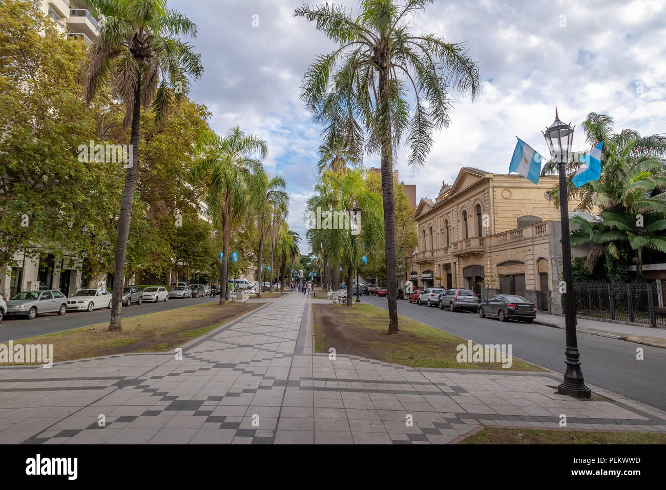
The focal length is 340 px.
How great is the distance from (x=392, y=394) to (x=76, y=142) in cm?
2110

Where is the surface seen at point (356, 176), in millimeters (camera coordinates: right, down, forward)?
(1471, -4349, 21734)

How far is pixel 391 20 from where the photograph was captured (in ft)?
33.1

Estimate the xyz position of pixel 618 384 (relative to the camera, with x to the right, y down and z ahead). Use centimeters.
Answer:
(578, 283, 698)

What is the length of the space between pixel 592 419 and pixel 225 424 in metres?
5.12

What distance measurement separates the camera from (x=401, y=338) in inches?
423

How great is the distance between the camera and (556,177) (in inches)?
1209

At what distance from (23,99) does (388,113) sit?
1898 cm

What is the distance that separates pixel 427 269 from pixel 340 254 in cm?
2953

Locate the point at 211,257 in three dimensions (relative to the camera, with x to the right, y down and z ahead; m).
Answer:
(-13.24, 1.37, 37.47)

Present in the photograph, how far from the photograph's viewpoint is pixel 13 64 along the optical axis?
61.5 ft

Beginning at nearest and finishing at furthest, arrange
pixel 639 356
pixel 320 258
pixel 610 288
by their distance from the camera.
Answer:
pixel 639 356 < pixel 610 288 < pixel 320 258

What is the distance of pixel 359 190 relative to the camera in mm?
21406

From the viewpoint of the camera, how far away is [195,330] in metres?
11.8

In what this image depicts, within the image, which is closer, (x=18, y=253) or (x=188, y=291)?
(x=18, y=253)

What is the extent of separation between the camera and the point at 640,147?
806 inches

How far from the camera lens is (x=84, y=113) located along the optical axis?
18969 millimetres

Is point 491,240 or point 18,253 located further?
point 491,240

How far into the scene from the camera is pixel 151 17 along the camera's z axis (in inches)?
423

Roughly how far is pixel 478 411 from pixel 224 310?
16476mm

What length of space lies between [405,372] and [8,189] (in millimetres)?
22297

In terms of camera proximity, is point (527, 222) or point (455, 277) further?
point (455, 277)
